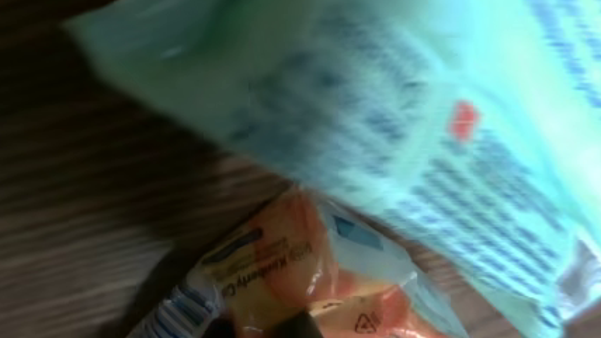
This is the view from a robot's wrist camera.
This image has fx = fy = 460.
Distance, the surface at [91, 94] to the surface at [305, 288]? Roughly is fine.

Estimated: 5 centimetres.

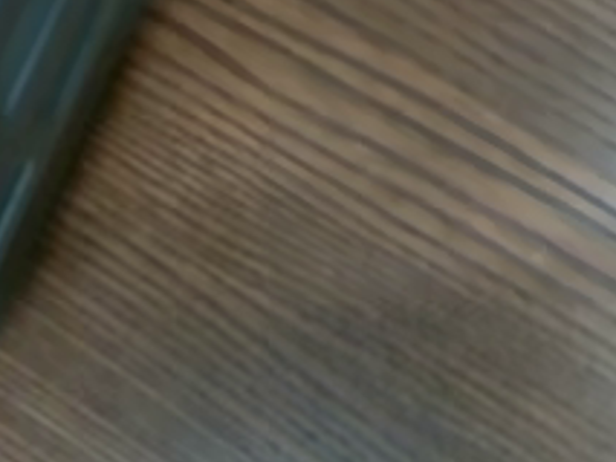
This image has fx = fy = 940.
Distance, the surface at [420, 102] to the surface at [287, 111]? Roughly is fine.

Estimated: 3 centimetres.

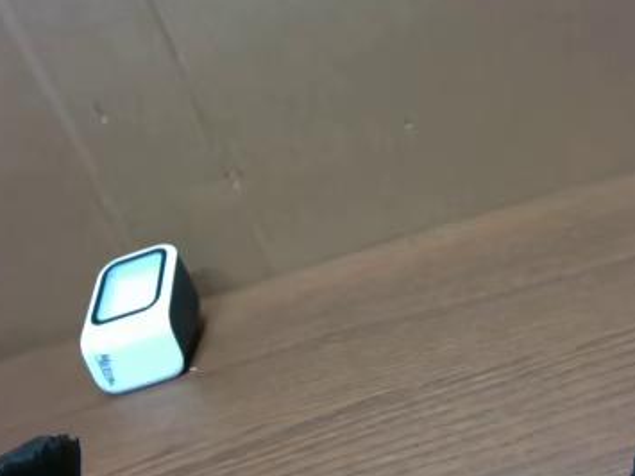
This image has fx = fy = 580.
Distance, the surface at [104, 462] to the surface at [331, 153]? Roughly is fine.

Estimated: 35 centimetres.

